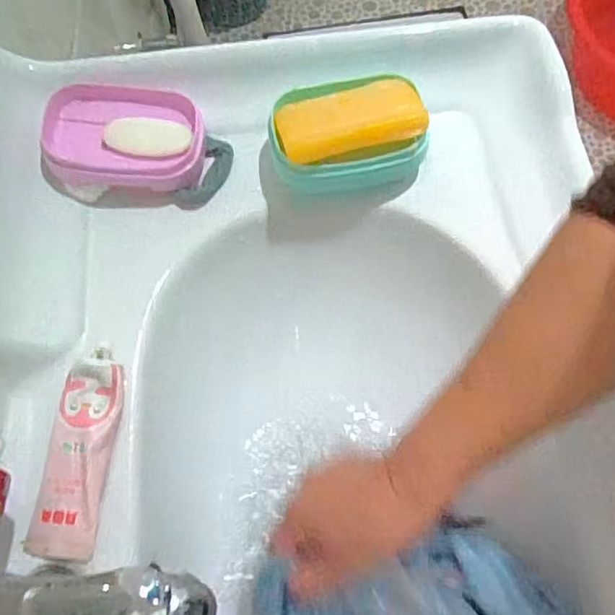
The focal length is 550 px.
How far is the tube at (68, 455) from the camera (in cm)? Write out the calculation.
Endpoints: (100, 347), (57, 560)
Real size ≈ 14.1 cm
Size in pixels = √((100 − 57)² + (560 − 347)²) = 217 px
Depth = focal length × real size ÷ size in pixels = 550 × 14.1 ÷ 217 = 35.7 cm
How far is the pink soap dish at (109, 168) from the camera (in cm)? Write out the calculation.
Endpoints: (40, 132), (204, 143)
Real size ≈ 12.9 cm
Size in pixels = √((204 − 40)² + (143 − 132)²) = 164 px
Depth = focal length × real size ÷ size in pixels = 550 × 12.9 ÷ 164 = 43.3 cm
